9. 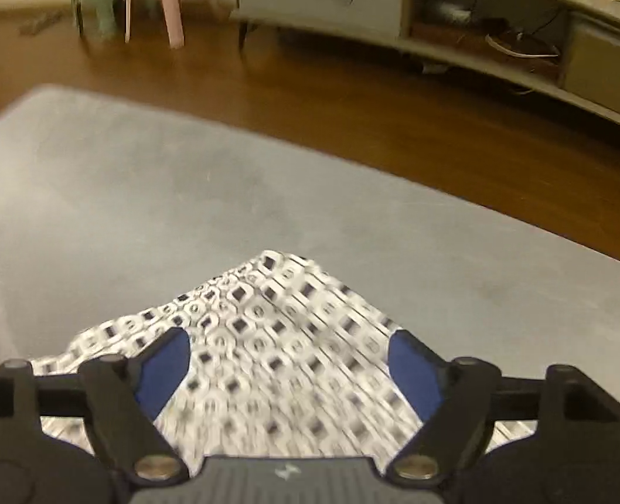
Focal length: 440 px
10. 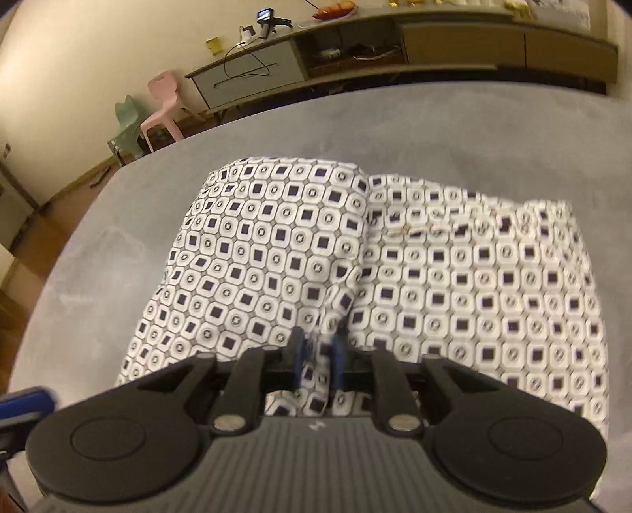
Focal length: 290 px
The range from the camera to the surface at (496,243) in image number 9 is 27 cm.
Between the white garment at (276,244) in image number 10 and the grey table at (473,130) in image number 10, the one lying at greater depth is the grey table.
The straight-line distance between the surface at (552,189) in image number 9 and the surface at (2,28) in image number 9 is 317 cm.
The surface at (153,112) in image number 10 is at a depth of 173 cm.
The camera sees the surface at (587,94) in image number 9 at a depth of 95 cm.
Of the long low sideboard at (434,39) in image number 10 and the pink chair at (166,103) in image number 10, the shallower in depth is the long low sideboard.
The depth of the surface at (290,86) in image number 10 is 124 cm.
